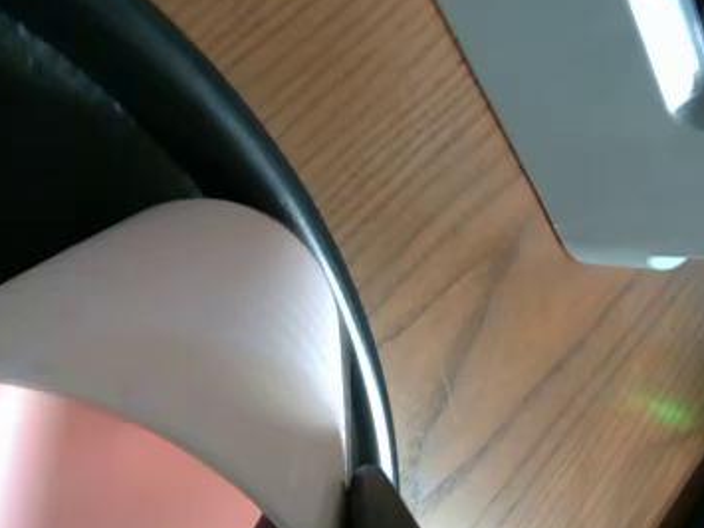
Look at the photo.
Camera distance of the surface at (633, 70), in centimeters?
16.7 cm.
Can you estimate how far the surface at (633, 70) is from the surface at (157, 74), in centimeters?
11.8 cm.
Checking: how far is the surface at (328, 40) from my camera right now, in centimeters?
17.8 cm.
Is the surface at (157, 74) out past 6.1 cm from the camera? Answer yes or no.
Yes.
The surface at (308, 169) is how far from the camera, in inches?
7.1 in.
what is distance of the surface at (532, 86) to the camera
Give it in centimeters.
19.3 cm.
